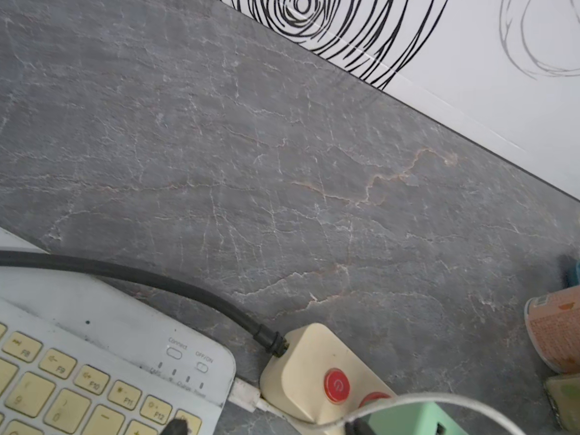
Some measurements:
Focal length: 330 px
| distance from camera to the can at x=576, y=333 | 30.6 centimeters. |
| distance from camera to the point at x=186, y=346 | 17.3 centimeters. |
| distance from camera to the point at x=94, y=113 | 21.5 centimeters. |
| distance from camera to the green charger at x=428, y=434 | 13.6 centimeters. |
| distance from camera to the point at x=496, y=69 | 44.1 centimeters. |
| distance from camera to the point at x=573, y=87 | 45.6 centimeters. |
